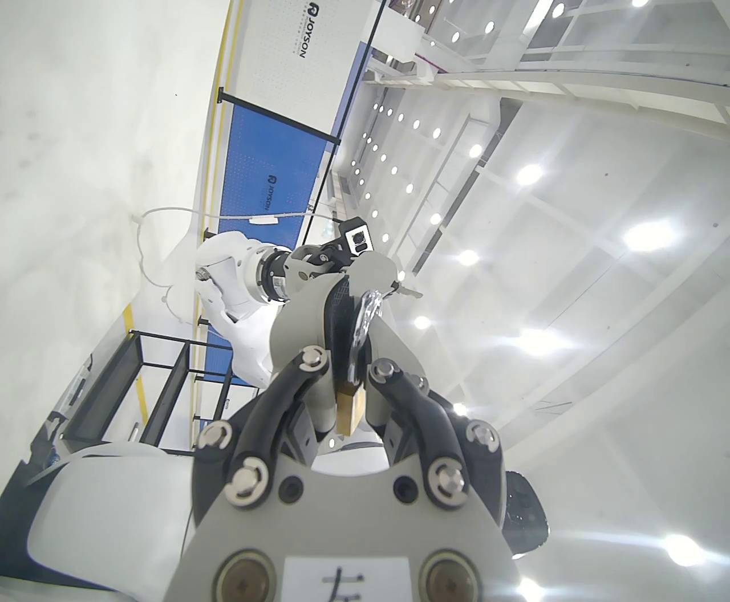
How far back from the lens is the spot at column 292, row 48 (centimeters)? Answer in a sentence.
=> The estimated depth of the spot at column 292, row 48 from the camera is 209.6 centimeters.
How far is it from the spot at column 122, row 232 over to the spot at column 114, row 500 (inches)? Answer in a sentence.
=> As the crow flies, the spot at column 122, row 232 to the spot at column 114, row 500 is 14.6 inches.
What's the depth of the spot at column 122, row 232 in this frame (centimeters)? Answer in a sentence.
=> The spot at column 122, row 232 has a depth from the camera of 31.4 centimeters.
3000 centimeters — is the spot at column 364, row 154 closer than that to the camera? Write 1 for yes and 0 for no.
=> 1
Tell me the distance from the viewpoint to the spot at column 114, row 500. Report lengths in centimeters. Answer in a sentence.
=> From the lens, the spot at column 114, row 500 is about 35.4 centimeters away.
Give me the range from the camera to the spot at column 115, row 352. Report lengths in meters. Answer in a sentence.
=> The z-distance from the camera to the spot at column 115, row 352 is 1.791 meters.
